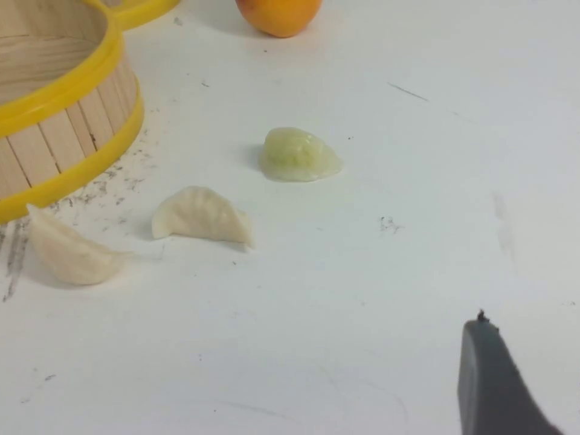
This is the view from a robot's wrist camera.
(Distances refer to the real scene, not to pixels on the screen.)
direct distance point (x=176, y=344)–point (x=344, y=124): 21 centimeters
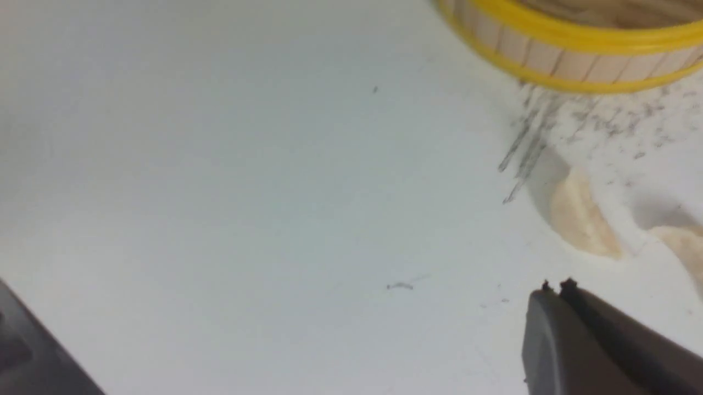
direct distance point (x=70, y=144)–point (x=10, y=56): 11 centimeters
